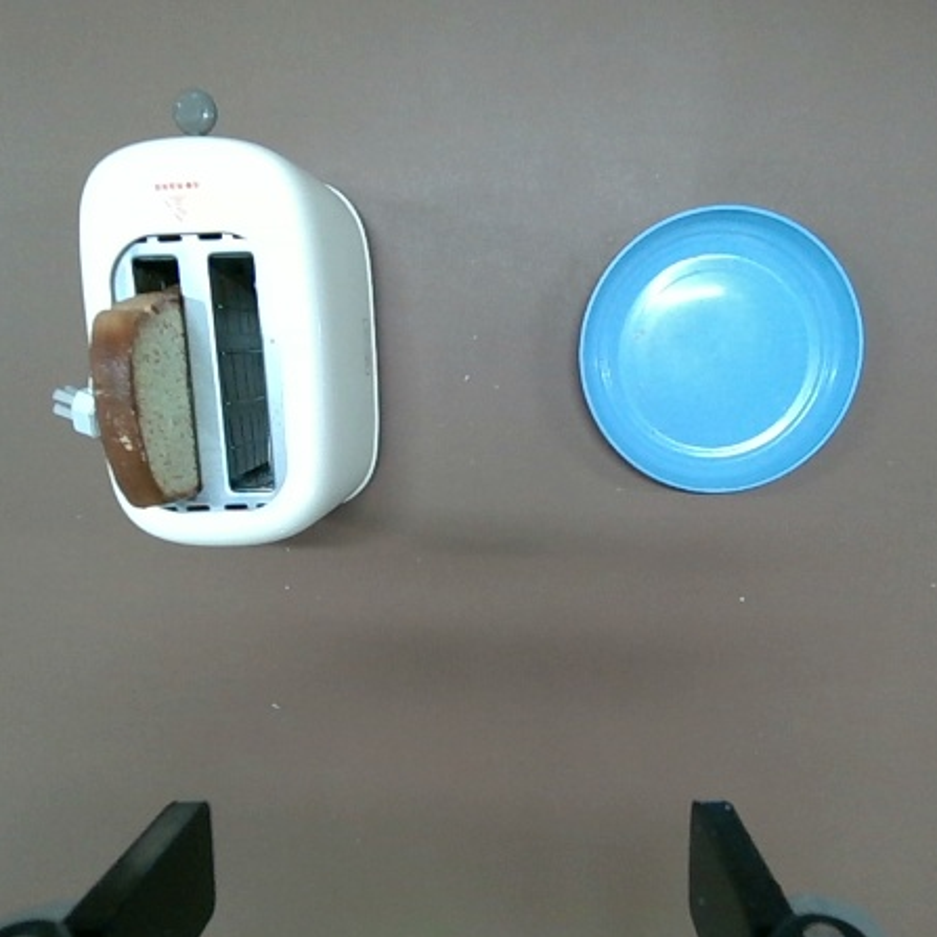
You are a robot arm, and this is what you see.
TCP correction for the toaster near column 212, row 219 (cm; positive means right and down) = [-14.3, -19.2]
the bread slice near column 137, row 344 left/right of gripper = left
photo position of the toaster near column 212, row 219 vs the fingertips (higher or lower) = higher
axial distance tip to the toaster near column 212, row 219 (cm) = 27.7
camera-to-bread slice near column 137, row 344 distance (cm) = 38.2
